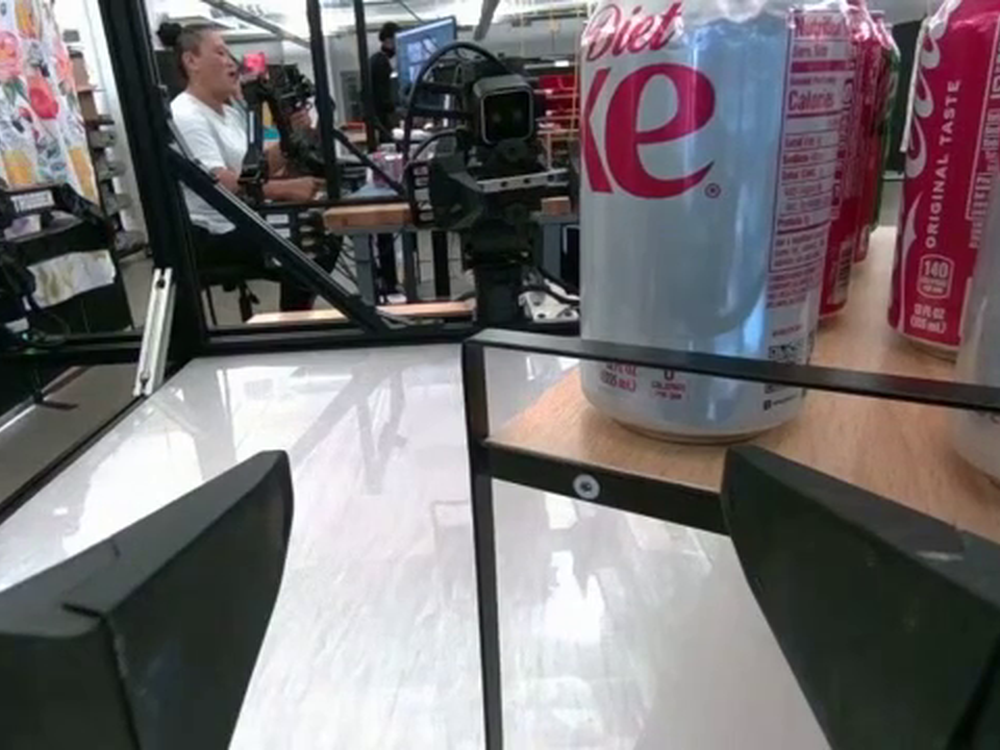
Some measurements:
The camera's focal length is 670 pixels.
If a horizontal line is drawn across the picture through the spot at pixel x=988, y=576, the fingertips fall above it.
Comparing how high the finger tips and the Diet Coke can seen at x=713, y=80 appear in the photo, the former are lower.
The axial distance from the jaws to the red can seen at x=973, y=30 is 133 mm.
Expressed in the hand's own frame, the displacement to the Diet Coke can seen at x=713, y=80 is 48 mm right, 66 mm up and 68 mm forward.
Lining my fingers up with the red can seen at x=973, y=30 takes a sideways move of 149 mm right.
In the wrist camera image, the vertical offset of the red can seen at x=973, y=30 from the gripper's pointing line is 84 mm up.
